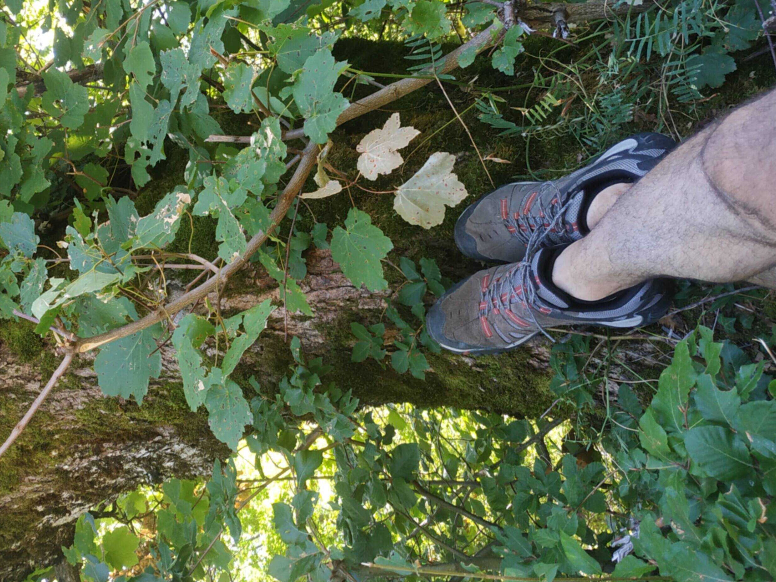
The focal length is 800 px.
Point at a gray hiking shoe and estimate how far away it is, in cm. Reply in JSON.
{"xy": [530, 308], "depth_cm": 99.3}
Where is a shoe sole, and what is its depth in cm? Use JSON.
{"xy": [619, 324], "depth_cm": 97.9}
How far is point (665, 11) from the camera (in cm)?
96.7
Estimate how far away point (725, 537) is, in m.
0.64
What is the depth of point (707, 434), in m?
0.68
